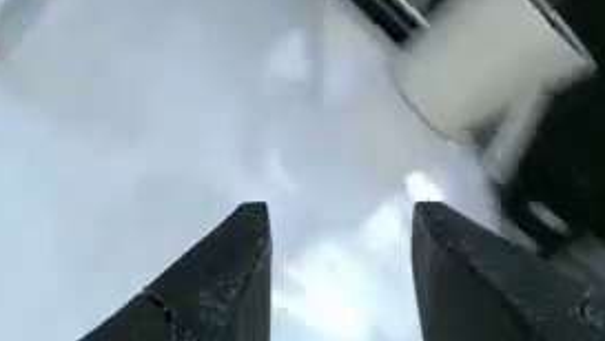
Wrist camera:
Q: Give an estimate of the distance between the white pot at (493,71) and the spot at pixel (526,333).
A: approx. 620 millimeters
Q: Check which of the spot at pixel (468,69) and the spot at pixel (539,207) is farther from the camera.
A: the spot at pixel (539,207)
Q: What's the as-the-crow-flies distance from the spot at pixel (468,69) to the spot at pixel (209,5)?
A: approx. 265 millimeters
